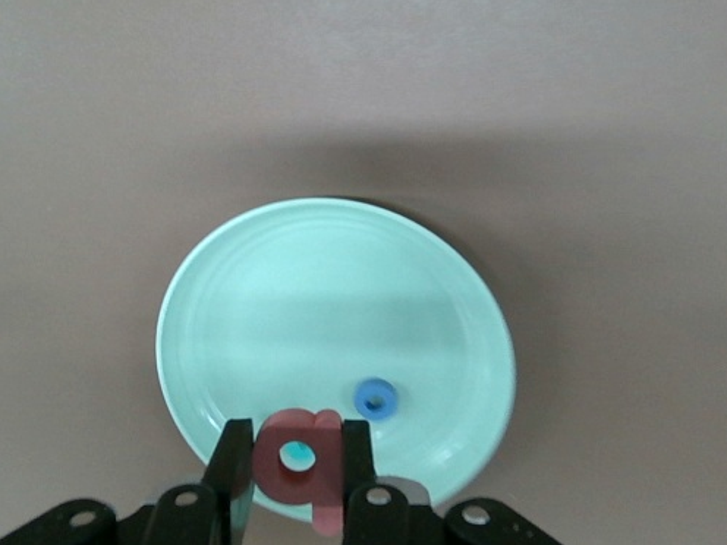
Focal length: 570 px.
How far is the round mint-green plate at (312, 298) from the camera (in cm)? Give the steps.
True size ≈ 19.2 cm
Edge pixels: (160, 310), (514, 372)
Size in the image = √((514 - 160)² + (372 - 310)²) = 359 px
Depth = focal length · true size / size in the image = 570 · 19.2 / 359 = 30.5 cm
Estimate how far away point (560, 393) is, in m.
0.321
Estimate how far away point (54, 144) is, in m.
0.324
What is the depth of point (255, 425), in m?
0.348
